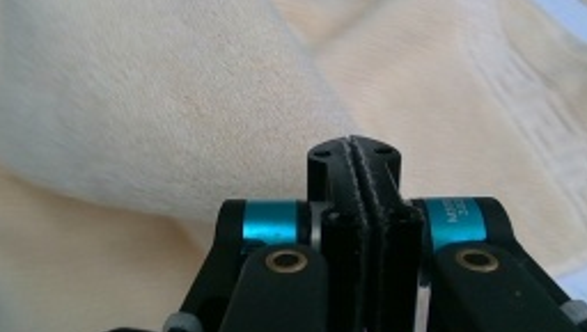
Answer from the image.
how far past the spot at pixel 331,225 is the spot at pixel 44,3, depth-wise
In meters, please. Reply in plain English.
Around 0.108 metres, I think.
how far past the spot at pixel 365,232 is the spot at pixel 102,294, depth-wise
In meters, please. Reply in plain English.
Around 0.130 metres, I think.
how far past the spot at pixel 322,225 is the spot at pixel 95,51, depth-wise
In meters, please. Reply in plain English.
Around 0.102 metres, I think.
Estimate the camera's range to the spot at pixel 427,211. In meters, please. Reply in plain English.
Maybe 0.087 metres.
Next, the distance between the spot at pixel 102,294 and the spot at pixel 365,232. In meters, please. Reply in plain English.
roughly 0.166 metres
